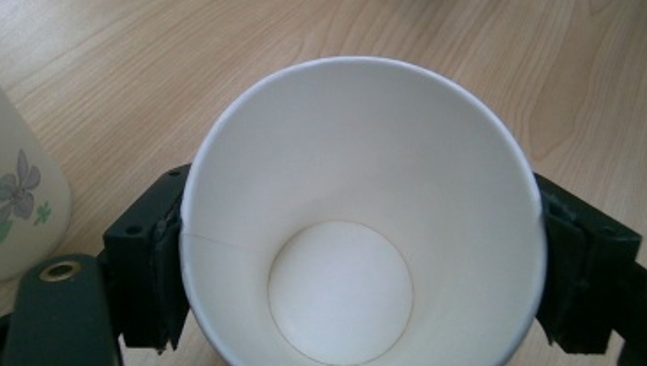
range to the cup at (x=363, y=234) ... 13 cm
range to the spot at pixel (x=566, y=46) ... 23 cm
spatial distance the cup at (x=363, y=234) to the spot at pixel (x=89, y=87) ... 14 cm
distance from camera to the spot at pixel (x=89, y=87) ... 17 cm
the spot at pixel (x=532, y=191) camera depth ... 8 cm
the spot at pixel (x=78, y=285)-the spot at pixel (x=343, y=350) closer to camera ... The spot at pixel (x=78, y=285)
